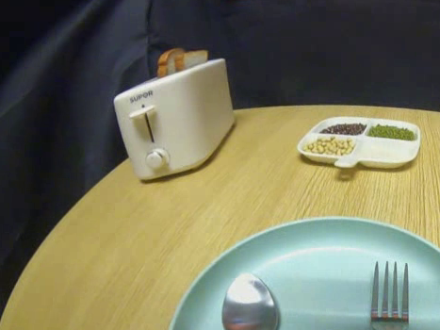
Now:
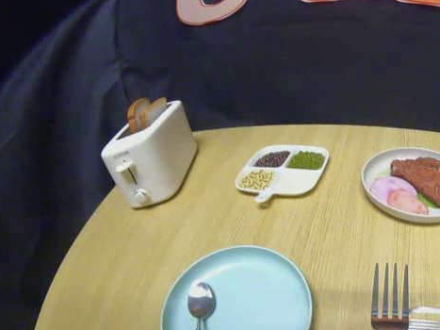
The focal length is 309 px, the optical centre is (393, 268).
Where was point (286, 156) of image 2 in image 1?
[362, 127]
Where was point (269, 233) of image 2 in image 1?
[363, 210]
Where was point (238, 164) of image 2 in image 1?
[297, 133]
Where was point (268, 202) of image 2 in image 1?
[352, 172]
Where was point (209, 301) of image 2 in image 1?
[270, 310]
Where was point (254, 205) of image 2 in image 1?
[329, 176]
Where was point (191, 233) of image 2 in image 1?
[229, 208]
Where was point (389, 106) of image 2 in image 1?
out of view
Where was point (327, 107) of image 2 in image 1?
[393, 91]
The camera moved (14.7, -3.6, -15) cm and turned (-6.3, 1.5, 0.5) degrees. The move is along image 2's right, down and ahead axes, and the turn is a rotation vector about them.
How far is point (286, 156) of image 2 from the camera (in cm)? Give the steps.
Same point in image 1: (362, 127)
Lens distortion: too large to triangulate
Depth by eye ≈ 54.1 cm
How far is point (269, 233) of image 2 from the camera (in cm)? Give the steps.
Same point in image 1: (363, 210)
Lens distortion: too large to triangulate
Depth by eye ≈ 43.5 cm
